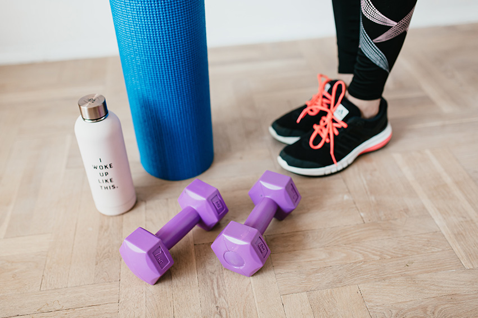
distance camera to the white water bottle (inches): 38.0
the silver bottle cap depth (from camera) (inches): 36.4
farther item, the black sneaker at (337, 140) vs the purple dumbbell at (160, 243): black sneaker
depth reading for the spot at (276, 131) (inches): 47.0
sensor-to-spot at (175, 62) distance (inches): 38.5
